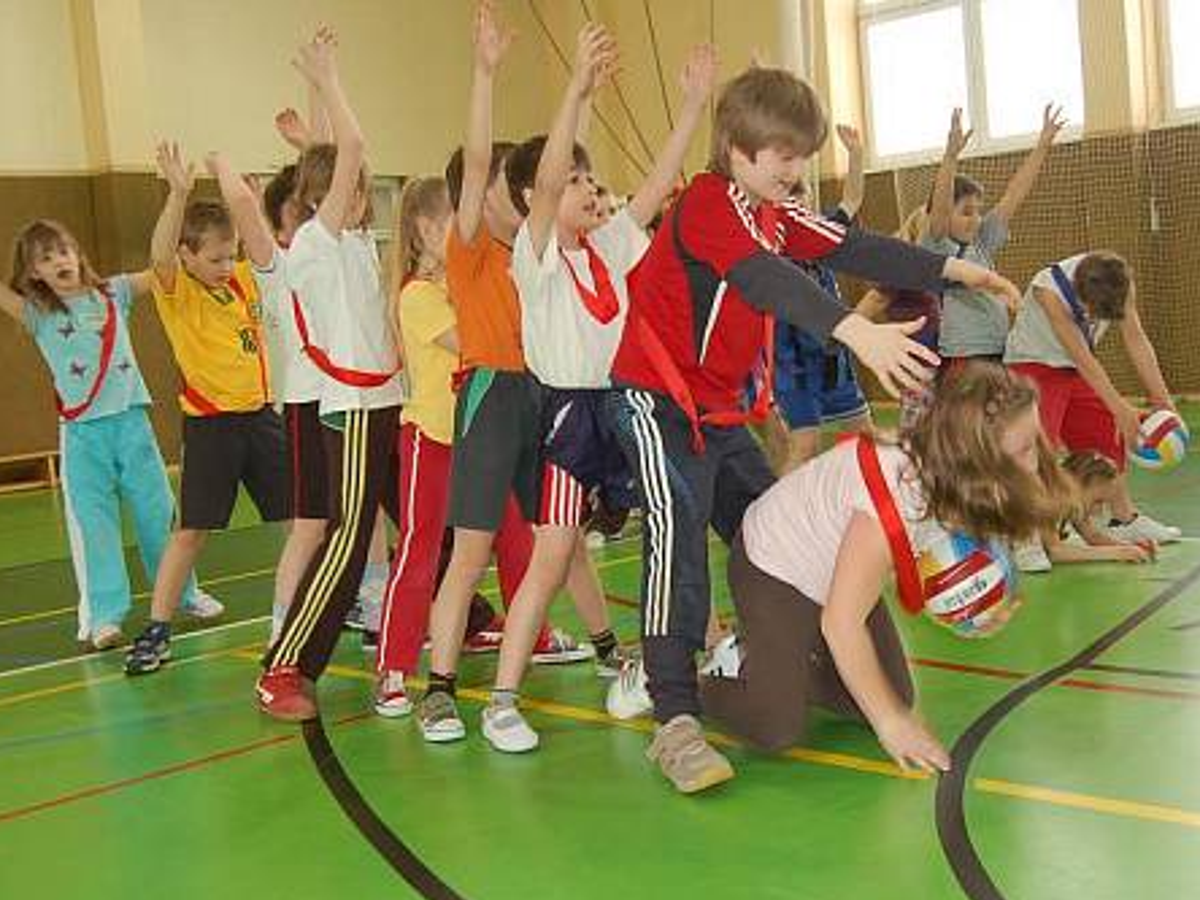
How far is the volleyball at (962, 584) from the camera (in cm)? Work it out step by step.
Endpoints: (964, 532), (964, 637)
True span ~ 23.5 cm
Span in pixels = 637 - 532 = 105 px
Focal length ~ 1420 px
Distance from the camera = focal length * true span / span in pixels = 1420 * 23.5 / 105 = 317.8 cm
